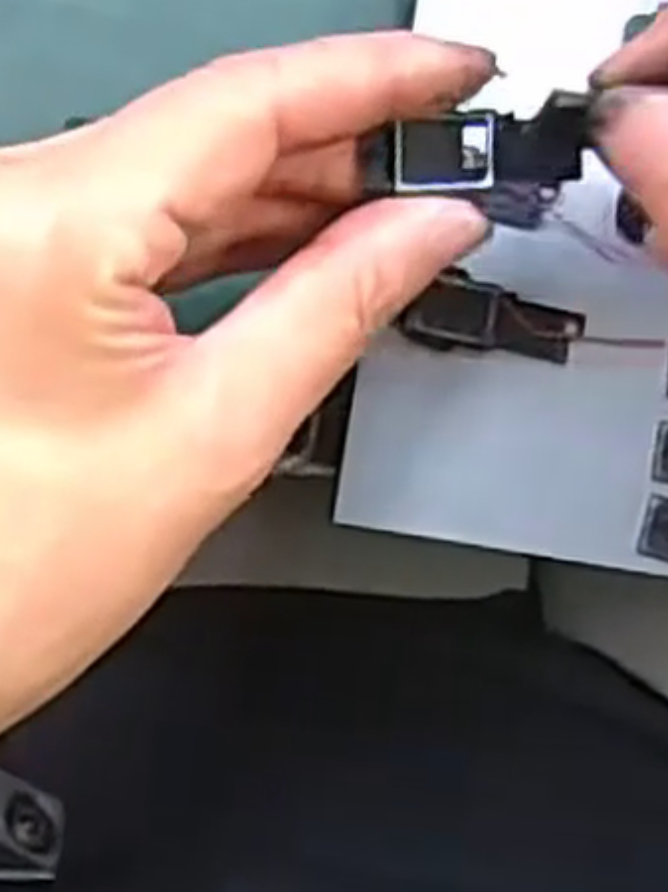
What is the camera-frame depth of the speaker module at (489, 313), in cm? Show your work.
Edges: (407, 306), (566, 361)
Physical size parallel to the image plane ≈ 3.5 cm
Apparent size = √((566 − 407)² + (361 − 306)²) = 168 px
Focal length ≈ 1430 px
Distance = focal length × physical size ÷ apparent size = 1430 × 3.5 ÷ 168 = 29.8 cm
